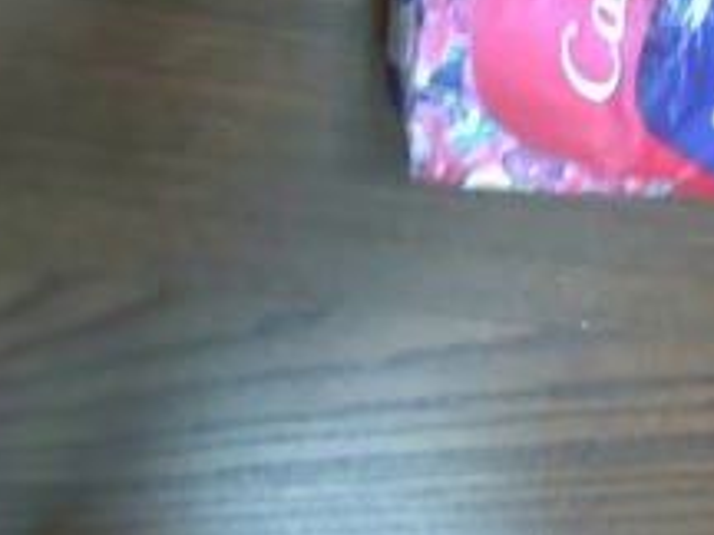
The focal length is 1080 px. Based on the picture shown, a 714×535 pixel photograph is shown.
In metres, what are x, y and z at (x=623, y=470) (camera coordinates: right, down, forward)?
(0.090, 0.069, 0.356)

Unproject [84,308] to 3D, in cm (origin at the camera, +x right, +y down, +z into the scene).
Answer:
(-8.1, 1.2, 33.6)

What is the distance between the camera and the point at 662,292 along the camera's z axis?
1.107ft

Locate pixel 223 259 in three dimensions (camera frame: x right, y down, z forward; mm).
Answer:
(-39, -3, 332)

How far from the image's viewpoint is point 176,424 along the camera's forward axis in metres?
0.35

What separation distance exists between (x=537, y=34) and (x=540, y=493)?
16.8cm

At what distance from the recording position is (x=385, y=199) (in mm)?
327

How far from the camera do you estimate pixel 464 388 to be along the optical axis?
34.6 centimetres

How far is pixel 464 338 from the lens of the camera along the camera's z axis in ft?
1.12

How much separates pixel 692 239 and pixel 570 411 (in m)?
0.07

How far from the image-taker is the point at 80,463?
0.35 metres

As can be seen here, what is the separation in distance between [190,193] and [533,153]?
0.362 ft

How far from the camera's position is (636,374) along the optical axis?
346 millimetres

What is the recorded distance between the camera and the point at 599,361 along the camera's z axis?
1.129ft

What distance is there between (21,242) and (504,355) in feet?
0.49

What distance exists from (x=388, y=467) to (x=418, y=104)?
0.453ft

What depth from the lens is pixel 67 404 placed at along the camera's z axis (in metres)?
0.35

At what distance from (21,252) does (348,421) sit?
0.367 feet
